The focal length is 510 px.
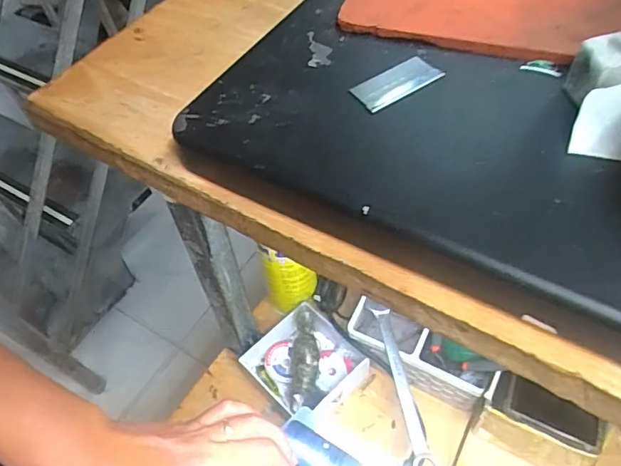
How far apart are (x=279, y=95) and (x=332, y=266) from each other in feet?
0.26

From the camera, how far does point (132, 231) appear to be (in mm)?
1572

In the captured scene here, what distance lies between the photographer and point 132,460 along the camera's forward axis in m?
0.34

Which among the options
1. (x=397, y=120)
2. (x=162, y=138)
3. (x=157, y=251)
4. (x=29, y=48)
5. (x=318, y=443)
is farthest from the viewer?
(x=157, y=251)

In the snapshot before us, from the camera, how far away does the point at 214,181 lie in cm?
22.6

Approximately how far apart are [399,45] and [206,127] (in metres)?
0.10

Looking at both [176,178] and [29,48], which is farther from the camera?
[29,48]

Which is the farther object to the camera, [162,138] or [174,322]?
[174,322]

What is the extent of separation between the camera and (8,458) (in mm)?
316

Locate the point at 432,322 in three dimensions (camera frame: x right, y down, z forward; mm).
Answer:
(45, 33, 188)

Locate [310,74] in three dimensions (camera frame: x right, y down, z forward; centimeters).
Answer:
(0.0, -7.3, 23.3)

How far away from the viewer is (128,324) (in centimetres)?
142.5

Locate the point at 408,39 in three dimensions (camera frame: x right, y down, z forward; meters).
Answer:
(0.045, -0.088, 0.231)

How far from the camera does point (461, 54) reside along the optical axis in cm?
22.2

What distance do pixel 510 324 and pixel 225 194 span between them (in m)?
0.12

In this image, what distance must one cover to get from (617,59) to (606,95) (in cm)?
1.6

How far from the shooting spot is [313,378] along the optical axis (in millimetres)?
549

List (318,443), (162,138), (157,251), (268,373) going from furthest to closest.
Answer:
(157,251)
(268,373)
(318,443)
(162,138)

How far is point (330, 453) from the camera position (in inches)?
16.14

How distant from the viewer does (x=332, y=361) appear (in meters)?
0.57

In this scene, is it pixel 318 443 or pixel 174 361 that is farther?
pixel 174 361

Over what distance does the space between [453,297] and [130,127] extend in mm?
176

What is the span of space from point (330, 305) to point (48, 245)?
0.91 m
